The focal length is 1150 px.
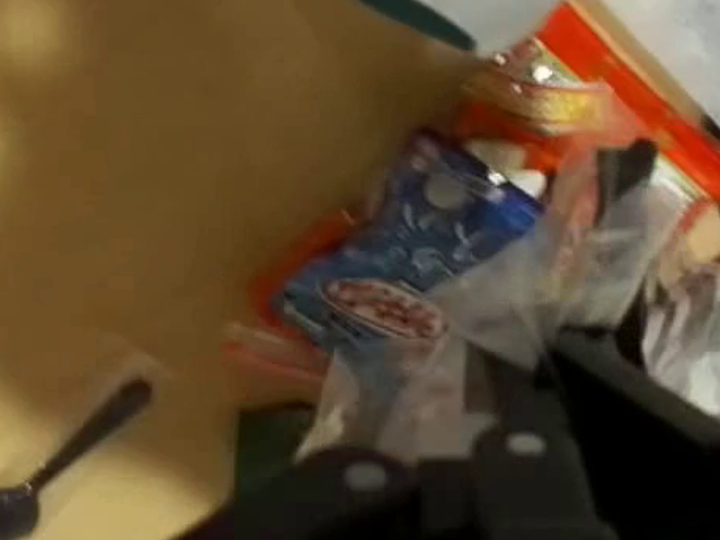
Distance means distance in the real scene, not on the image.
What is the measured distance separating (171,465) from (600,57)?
0.30 m

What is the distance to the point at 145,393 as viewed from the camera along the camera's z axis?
579mm

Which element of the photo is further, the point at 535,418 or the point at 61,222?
the point at 61,222

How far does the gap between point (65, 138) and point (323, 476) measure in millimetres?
421

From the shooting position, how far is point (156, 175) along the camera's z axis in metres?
0.52

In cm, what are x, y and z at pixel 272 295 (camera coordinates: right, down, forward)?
(-4.1, 1.2, 53.6)

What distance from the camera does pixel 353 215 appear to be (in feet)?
1.77

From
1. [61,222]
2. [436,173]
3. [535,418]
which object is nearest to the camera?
[535,418]

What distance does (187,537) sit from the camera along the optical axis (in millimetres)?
110

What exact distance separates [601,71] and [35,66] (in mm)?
241

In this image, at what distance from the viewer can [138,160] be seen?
1.706 ft

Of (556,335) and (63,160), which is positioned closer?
(556,335)

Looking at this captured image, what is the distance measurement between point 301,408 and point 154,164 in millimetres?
150

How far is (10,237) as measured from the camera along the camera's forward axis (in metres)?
0.53

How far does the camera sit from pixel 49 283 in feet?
1.79

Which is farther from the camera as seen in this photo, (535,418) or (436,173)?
(436,173)

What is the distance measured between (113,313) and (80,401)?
0.183 feet

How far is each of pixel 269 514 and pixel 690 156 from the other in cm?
43.1

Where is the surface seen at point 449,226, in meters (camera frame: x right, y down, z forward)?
(0.038, -0.018, 0.490)

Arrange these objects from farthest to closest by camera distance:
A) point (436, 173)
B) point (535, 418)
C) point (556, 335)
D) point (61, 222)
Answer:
point (61, 222) > point (436, 173) > point (556, 335) > point (535, 418)

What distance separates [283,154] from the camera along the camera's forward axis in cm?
52.4

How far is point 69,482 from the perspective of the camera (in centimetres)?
60.7

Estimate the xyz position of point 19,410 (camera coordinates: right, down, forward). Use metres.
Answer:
(-0.173, 0.072, 0.581)
